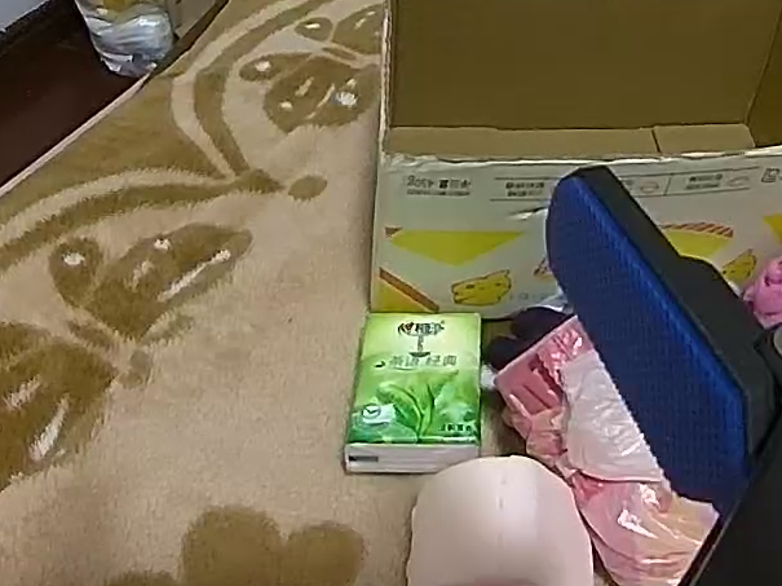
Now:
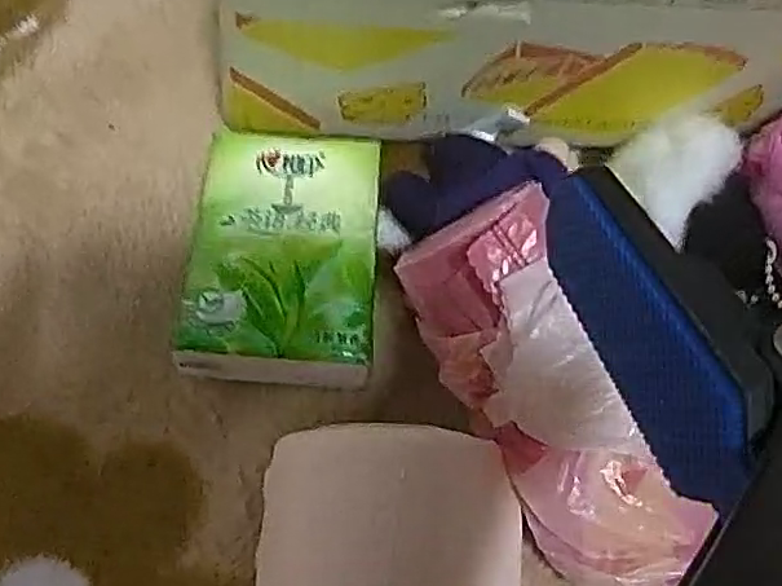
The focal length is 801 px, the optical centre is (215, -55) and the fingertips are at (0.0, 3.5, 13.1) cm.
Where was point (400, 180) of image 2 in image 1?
[495, 343]
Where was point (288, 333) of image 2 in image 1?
[424, 426]
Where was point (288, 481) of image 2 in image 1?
[426, 507]
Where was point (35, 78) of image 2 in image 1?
[233, 288]
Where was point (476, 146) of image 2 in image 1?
[546, 314]
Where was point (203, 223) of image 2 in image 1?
[362, 369]
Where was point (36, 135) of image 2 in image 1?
[237, 325]
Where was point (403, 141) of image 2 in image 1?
[498, 318]
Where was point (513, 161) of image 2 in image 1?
[573, 316]
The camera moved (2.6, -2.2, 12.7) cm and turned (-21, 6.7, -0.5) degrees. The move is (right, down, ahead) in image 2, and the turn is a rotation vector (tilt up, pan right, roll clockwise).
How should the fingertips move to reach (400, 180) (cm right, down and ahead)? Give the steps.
Match in image 1: (495, 343)
Lens distortion: too large to triangulate
Estimated depth ≈ 24.6 cm
Right of the camera ≈ 6.0 cm
Down from the camera ≈ 7.6 cm
From the fingertips = (right, down, depth) − fingertips = (6.0, 7.6, 24.6) − (0.0, 3.5, 13.1) = (6.0, 4.1, 11.5) cm
Between the fingers? no
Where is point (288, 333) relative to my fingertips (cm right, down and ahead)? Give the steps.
Match in image 1: (424, 426)
Lens distortion: too large to triangulate
Estimated depth ≈ 19.2 cm
Right of the camera ≈ 1.9 cm
Down from the camera ≈ 10.2 cm
From the fingertips = (right, down, depth) − fingertips = (1.9, 10.2, 19.2) − (0.0, 3.5, 13.1) = (1.9, 6.7, 6.1) cm
Between the fingers? no
